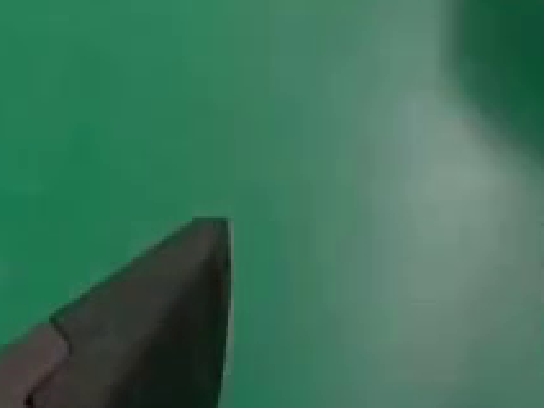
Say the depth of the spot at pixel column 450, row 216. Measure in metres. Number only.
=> 0.169
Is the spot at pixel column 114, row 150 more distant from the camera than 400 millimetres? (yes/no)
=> no
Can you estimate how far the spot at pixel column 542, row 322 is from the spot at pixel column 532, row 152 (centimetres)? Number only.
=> 3.5
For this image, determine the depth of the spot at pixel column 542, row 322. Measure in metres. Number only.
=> 0.162
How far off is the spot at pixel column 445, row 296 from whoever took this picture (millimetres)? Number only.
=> 165
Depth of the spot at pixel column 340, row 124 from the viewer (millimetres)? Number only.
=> 178
